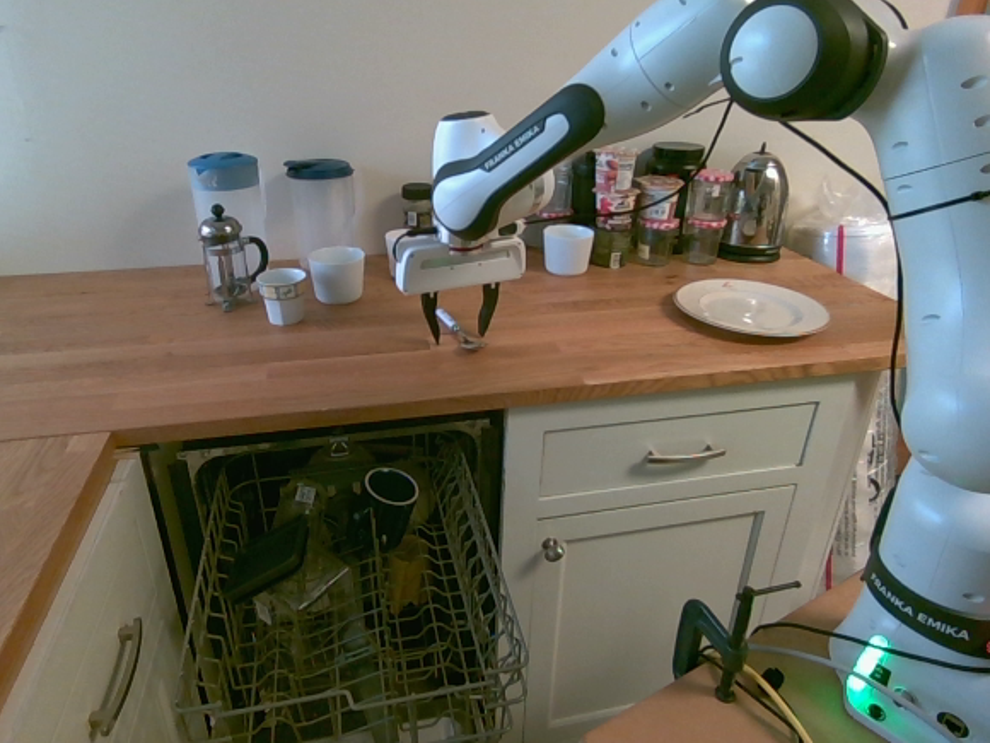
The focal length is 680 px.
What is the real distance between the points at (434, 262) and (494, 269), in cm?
9.7
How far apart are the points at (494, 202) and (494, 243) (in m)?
0.21
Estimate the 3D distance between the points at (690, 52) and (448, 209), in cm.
31.3
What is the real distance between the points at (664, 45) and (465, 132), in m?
0.30
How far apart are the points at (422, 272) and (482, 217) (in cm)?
20.7
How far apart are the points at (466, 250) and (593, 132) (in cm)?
31.7
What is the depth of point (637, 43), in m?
0.67
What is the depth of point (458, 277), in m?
1.02
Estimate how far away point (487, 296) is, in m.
1.06
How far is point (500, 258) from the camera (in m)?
1.03
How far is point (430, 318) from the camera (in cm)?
105.1
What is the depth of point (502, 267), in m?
1.04
